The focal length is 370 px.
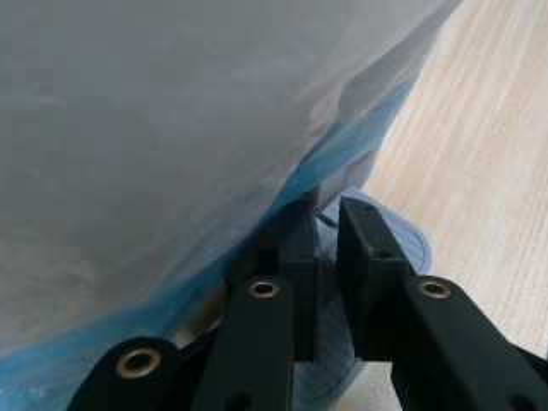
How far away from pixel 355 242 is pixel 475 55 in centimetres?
17.1

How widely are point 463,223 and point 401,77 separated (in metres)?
0.064

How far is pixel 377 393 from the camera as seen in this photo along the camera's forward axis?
10.2cm

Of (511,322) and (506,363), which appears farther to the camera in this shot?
(511,322)

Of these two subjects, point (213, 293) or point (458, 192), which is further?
point (458, 192)

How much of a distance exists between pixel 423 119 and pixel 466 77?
0.043 meters

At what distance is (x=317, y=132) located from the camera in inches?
3.67

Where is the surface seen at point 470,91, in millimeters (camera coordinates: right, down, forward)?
(97, -56, 178)

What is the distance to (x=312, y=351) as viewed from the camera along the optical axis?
7.8 centimetres

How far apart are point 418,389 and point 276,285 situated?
1.21 inches

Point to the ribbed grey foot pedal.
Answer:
(408, 245)

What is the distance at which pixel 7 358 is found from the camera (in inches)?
3.58

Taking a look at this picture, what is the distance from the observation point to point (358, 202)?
9.9 cm

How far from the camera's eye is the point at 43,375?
9.3 cm

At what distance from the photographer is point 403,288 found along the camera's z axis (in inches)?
2.71

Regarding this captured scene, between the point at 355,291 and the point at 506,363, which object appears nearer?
the point at 506,363

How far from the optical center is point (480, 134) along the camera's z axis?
0.525ft

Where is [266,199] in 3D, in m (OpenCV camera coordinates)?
(-0.002, -0.002, 0.096)
